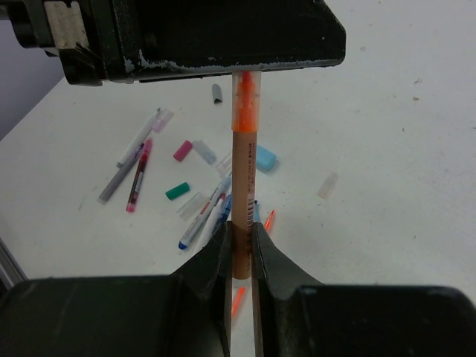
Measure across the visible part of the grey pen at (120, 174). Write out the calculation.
Physical size ≈ 10.4 cm
Edges: (100, 202), (143, 143)
Size in the image = √((143 - 100)² + (202 - 143)²) = 73 px
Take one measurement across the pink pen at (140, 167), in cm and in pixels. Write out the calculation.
Physical size ≈ 11.4 cm
Edges: (129, 212), (149, 138)
Size in the image = √((149 - 129)² + (212 - 138)²) = 77 px
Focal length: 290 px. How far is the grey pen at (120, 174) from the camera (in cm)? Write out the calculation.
Distance = focal length · physical size / size in the image = 290 · 10.4 / 73 = 41.3 cm
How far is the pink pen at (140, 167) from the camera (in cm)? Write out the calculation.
Distance = focal length · physical size / size in the image = 290 · 11.4 / 77 = 42.9 cm
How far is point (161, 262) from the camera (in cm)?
35.9
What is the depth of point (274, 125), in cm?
39.6
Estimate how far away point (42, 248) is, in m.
0.41
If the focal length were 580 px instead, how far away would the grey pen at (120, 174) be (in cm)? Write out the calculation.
Distance = focal length · physical size / size in the image = 580 · 10.4 / 73 = 82.6 cm
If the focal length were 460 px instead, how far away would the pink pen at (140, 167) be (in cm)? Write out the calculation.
Distance = focal length · physical size / size in the image = 460 · 11.4 / 77 = 68.1 cm
